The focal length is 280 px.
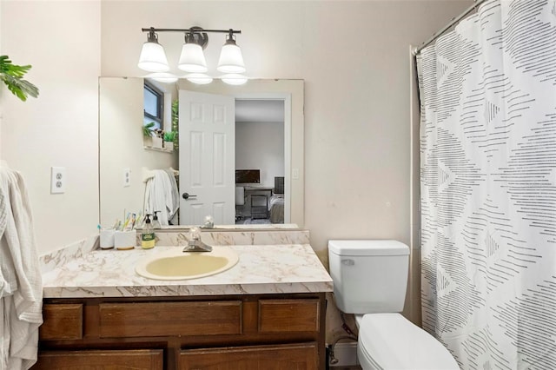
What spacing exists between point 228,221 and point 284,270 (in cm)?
57

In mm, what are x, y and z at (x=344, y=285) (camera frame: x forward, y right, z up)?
(1495, 359, -542)

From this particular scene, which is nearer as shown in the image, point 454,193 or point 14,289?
point 14,289

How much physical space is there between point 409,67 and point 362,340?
1.54m

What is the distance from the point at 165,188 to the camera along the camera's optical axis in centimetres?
159

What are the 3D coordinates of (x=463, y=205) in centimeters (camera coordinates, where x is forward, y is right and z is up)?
(129, 86, -10)

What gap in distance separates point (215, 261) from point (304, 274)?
49cm

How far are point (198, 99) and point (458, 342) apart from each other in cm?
185

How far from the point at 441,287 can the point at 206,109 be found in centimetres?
160

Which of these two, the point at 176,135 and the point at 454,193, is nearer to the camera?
the point at 454,193

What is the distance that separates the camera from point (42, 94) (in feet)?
3.70

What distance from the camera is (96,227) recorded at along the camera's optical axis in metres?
1.53

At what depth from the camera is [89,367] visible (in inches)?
39.9

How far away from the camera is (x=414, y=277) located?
1.72m

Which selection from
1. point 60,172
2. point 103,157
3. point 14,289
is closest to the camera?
point 14,289

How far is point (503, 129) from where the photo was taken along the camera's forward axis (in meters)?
1.08

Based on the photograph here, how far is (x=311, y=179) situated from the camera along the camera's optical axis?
1.66 metres

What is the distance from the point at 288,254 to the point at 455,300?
2.76 ft

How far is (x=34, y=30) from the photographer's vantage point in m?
1.08

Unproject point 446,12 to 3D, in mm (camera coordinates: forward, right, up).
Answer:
(1678, 1020, 1046)

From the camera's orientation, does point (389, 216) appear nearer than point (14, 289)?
No

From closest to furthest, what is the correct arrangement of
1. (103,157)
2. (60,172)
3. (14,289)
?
1. (14,289)
2. (60,172)
3. (103,157)

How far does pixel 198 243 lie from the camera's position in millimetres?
1431
